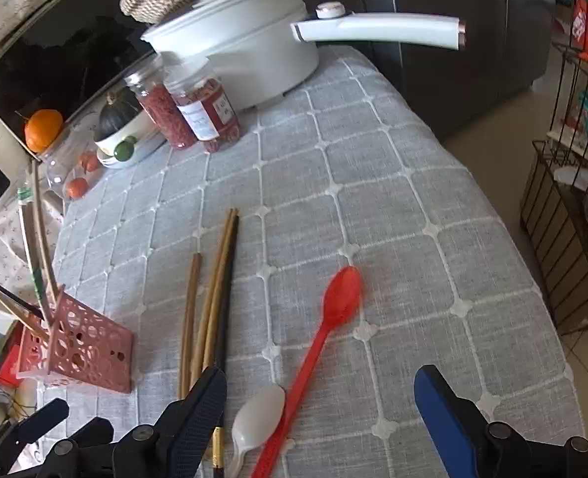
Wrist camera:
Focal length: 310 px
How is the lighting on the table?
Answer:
Fairly soft and even
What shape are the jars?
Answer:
The jars are roughly cylindrical.
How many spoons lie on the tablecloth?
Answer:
Two spoons
Pick the nearer of the spot at pixel [529, 388] and the spot at pixel [200, 228]. Reply in plain English.
Answer:
Closer: the spot at pixel [529, 388]
